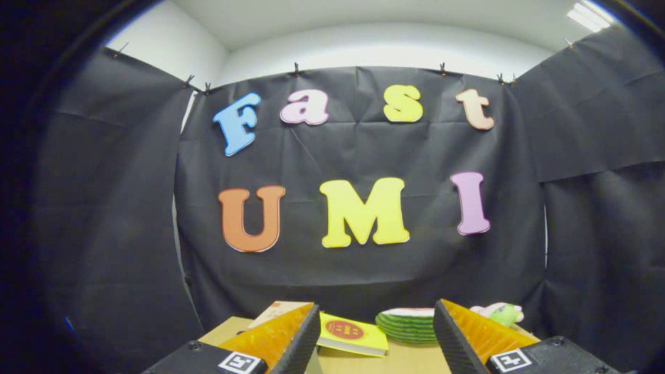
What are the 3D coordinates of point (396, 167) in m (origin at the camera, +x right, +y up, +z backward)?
(0.282, 0.105, -1.015)

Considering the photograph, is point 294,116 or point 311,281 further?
point 294,116

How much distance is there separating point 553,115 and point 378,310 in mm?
1398

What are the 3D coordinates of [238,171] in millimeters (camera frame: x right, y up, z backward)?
(-468, 99, -1097)

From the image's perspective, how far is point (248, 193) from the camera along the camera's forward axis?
1.05m

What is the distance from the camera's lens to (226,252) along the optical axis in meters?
0.96

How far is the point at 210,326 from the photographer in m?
0.86

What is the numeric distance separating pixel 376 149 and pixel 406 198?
29.2 centimetres

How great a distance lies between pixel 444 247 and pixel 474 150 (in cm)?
56.8

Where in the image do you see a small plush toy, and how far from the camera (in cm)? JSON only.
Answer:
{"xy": [501, 313], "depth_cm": 47.2}

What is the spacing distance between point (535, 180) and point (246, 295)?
155.9cm

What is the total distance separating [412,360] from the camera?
0.46 metres

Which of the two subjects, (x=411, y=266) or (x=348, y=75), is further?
(x=348, y=75)

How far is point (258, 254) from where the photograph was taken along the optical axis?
0.95 metres

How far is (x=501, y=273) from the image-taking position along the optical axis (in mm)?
786

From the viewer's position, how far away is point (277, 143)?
3.658ft

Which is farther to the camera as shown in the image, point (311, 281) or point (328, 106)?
point (328, 106)

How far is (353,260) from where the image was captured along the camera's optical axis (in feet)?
2.95

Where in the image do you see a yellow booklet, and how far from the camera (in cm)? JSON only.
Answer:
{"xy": [353, 334], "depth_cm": 57.7}
